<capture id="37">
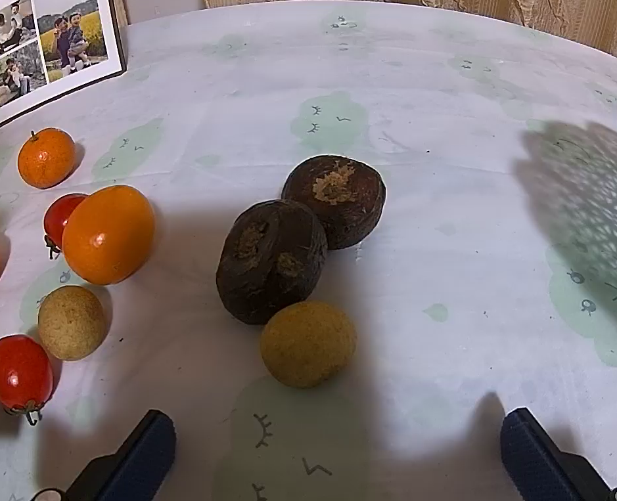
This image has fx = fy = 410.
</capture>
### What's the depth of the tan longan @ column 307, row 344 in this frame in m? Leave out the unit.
0.108

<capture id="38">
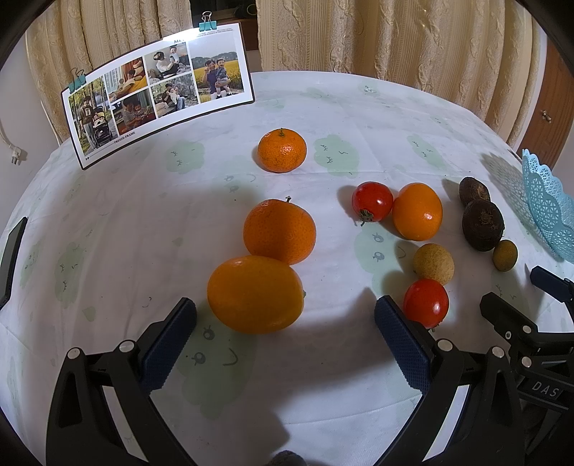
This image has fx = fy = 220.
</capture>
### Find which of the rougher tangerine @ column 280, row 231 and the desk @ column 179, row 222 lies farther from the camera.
desk

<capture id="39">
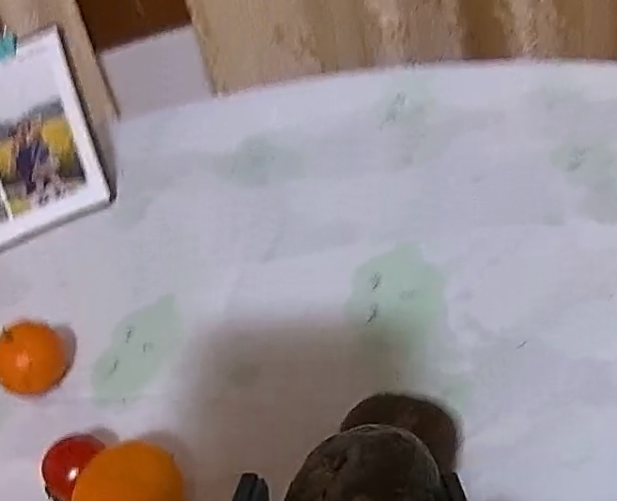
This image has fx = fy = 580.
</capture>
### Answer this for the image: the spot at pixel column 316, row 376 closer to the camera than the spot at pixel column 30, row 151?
yep

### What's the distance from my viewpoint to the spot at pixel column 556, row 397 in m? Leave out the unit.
0.188

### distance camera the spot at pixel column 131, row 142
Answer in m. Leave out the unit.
0.472

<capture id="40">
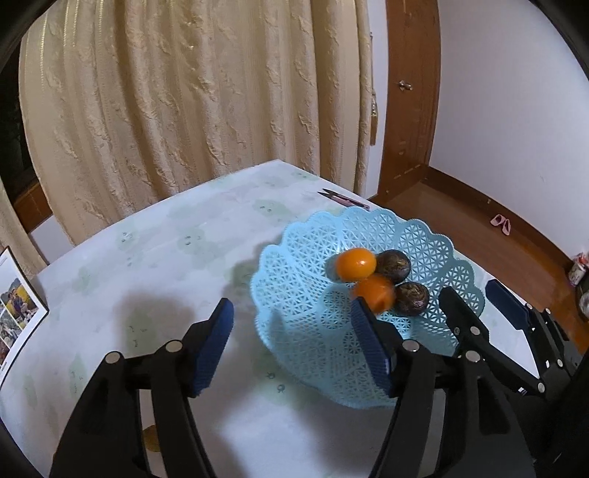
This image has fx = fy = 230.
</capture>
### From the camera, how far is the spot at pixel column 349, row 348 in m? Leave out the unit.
0.186

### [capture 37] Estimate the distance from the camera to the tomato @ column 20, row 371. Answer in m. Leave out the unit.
0.106

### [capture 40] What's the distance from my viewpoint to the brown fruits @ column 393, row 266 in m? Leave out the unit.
0.221

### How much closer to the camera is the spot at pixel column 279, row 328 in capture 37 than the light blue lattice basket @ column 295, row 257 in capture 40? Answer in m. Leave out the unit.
0.125

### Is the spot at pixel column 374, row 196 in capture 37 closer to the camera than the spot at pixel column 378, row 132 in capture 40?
yep

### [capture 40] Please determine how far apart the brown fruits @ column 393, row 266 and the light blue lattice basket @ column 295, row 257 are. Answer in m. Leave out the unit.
0.105

